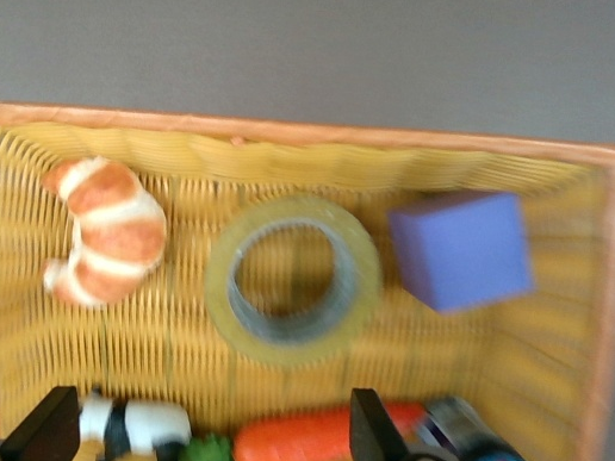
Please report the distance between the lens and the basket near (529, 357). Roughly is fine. 33 cm
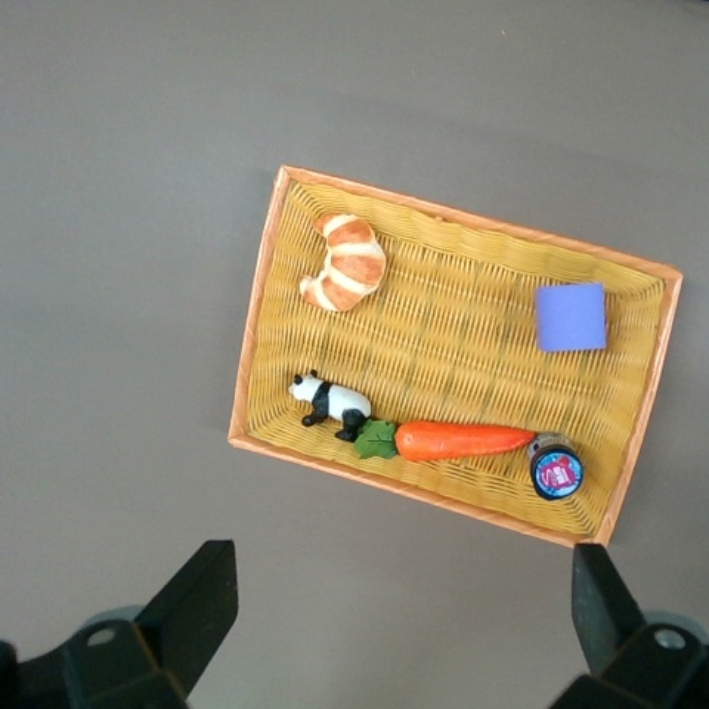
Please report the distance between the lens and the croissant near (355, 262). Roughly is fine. 56 cm
